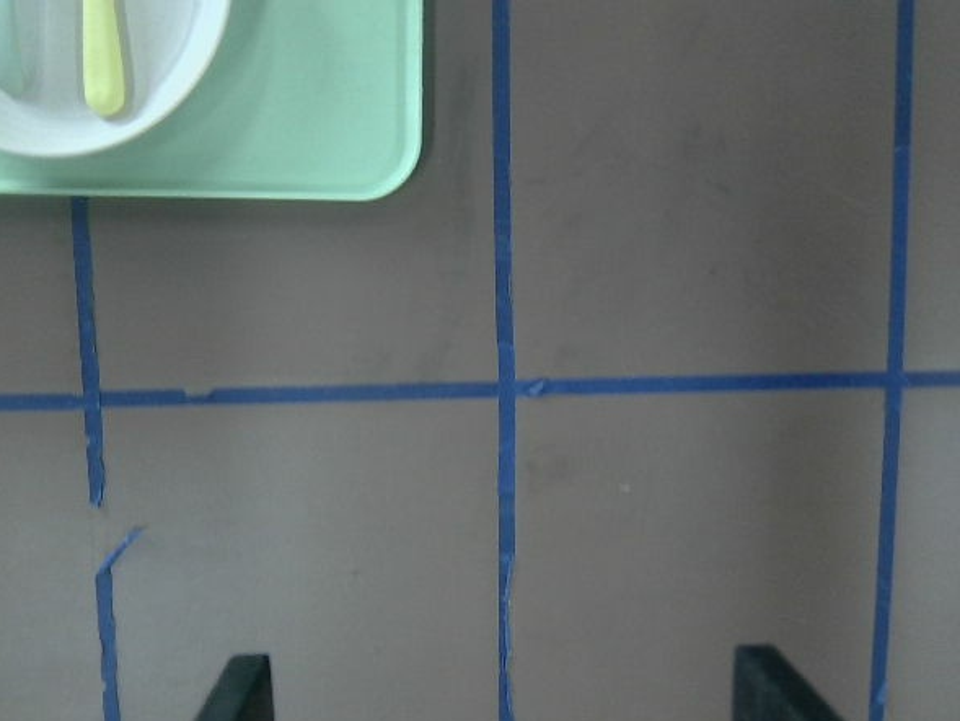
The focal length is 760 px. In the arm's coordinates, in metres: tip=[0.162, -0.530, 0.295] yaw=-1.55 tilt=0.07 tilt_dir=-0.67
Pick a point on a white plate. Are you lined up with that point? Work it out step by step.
White plate: pixel (171, 36)
Going straight down, the gripper lands at: (446, 464)
Gap right in the image ≈ -0.145 m
Gap up in the image ≈ 0.245 m
Image right, in the arm's axes = (cos(yaw), sin(yaw)) = (cos(-1.55), sin(-1.55)) = (0.021, -1.000)
Image up, in the arm's axes = (-sin(yaw), cos(yaw)) = (1.000, 0.021)
Move = gap right * image right + gap up * image up = -0.145 * (0.021, -1.000) + 0.245 * (1.000, 0.021) = (0.242, 0.150) m
New position = tip + move = (0.162, -0.530) + (0.242, 0.150) = (0.404, -0.380) m
Length of the move = sqrt(0.242^2 + 0.150^2) = 0.285 m
Lined up (within 0.02 m)? 0.285 >= 0.02, so no
